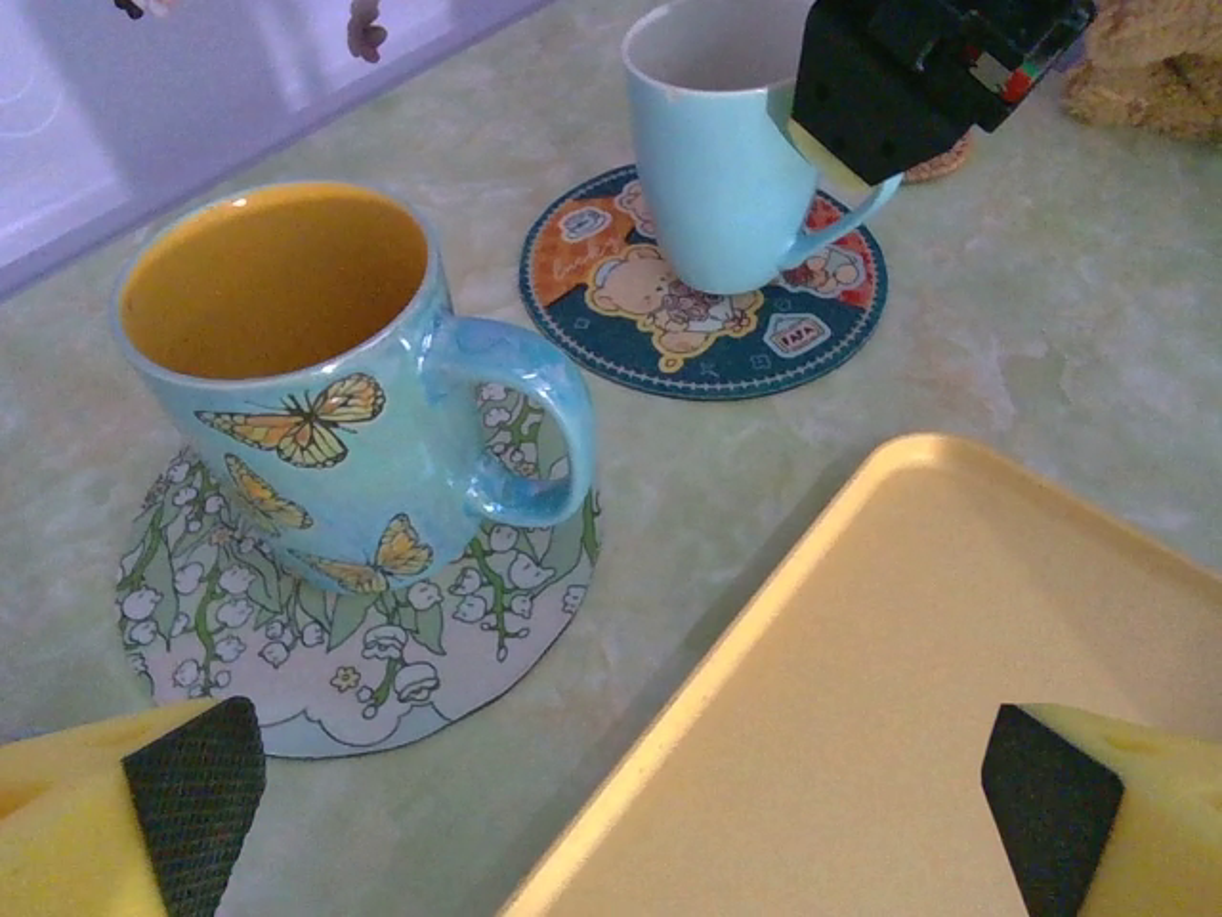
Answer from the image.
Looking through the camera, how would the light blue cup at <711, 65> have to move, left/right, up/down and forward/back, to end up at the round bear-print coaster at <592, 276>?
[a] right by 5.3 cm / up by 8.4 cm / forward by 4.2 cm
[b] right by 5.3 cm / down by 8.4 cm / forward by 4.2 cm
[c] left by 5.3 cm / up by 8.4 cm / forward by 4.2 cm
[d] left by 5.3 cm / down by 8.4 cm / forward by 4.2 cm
d
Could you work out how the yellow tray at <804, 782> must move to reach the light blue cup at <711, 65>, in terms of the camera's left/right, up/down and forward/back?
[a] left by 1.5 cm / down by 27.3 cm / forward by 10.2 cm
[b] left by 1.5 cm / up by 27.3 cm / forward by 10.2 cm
b
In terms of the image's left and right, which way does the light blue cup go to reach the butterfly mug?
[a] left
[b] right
a
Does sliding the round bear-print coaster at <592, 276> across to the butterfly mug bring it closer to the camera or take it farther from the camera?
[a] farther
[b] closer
b
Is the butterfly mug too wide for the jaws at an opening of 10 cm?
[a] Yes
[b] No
b
